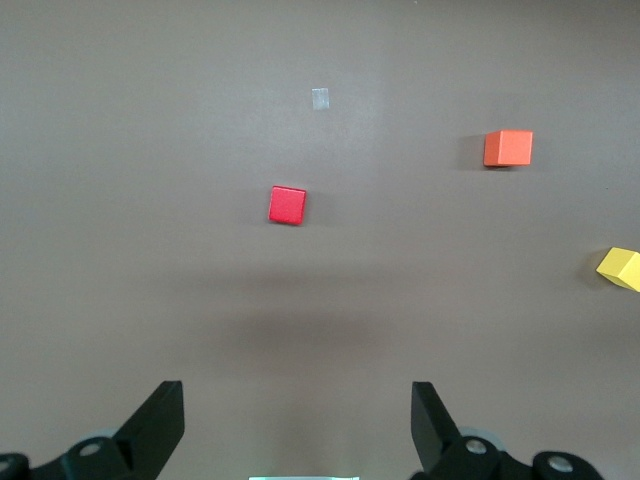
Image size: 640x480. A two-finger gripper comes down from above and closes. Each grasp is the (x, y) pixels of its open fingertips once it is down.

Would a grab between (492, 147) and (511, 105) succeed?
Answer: No

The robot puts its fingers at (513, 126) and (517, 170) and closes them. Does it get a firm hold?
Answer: Yes

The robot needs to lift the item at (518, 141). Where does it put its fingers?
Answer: [[505, 121], [505, 176]]

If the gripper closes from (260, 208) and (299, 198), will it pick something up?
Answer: No

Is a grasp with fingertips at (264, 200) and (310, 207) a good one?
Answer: Yes

